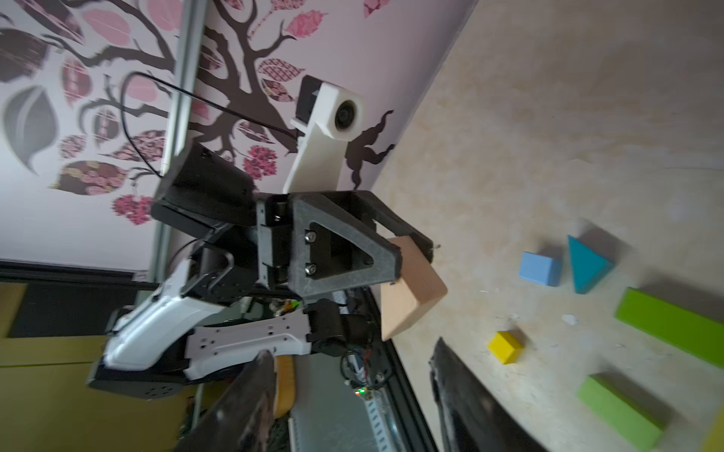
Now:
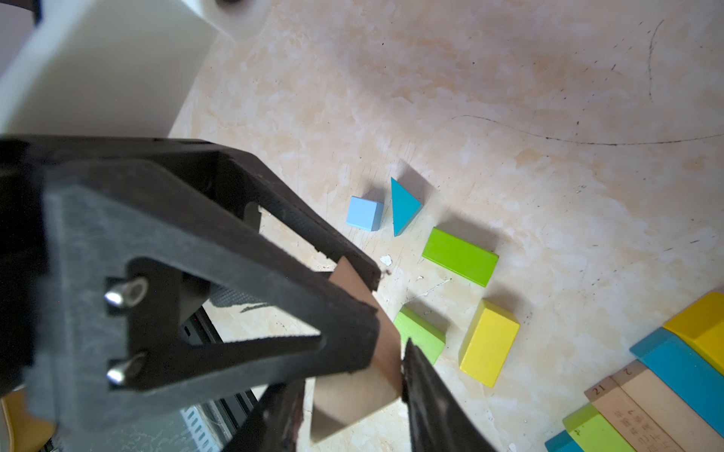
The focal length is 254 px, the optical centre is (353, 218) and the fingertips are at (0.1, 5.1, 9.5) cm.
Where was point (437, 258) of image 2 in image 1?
[637, 322]
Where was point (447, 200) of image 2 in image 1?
[651, 260]
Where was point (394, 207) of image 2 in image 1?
[573, 264]
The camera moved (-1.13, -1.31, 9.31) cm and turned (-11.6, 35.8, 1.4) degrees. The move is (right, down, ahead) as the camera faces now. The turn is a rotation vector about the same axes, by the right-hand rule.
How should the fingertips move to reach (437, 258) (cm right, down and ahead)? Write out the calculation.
In image 1: (637, 322)
Lens distortion: small
Without the rotation = (637, 322) rotated by (11.6, -35.8, -1.4) degrees = (405, 239)
Disparity in x = 405 - 437 = -32 px
Pixels from centre = 405 - 353 = 52 px
Depth = (focal length * move right - pixels from centre * move ahead) / disparity = (254 * (-1.13) - 52 * 9.31) / (-32) = (-287.02 - 484.12) / (-32) = -771.14 / (-32) = 24.1 cm
Right of the camera ~ 8.0 cm
Down from the camera ~ 3.6 cm
Offset = (right, down, depth) - fingertips = (8.0, 3.6, 24.1) - (0.1, 5.1, 9.5) = (7.9, -1.5, 14.6) cm
Between the fingers? no
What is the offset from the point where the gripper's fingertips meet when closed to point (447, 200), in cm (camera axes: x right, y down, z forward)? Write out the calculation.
In image 1: (651, 260)
Lens distortion: small
Without the rotation = (651, 260) rotated by (11.6, -35.8, -1.4) degrees = (414, 198)
Disparity in x = 414 - 447 = -33 px
Pixels from centre = 414 - 353 = 61 px
Depth = (focal length * move right - pixels from centre * move ahead) / disparity = (254 * (-1.13) - 61 * 9.31) / (-33) = (-287.02 - 567.91) / (-33) = -854.93 / (-33) = 25.9 cm
Right of the camera = (x - centre x) * depth / focal length = (447 - 353) * 25.9 / 254 = 9.6 cm
Down from the camera = (y - centre y) * depth / focal length = (200 - 218) * 25.9 / 254 = -1.8 cm
Offset = (right, down, depth) - fingertips = (9.6, -1.8, 25.9) - (0.1, 5.1, 9.5) = (9.5, -6.9, 16.4) cm
Between the fingers? no
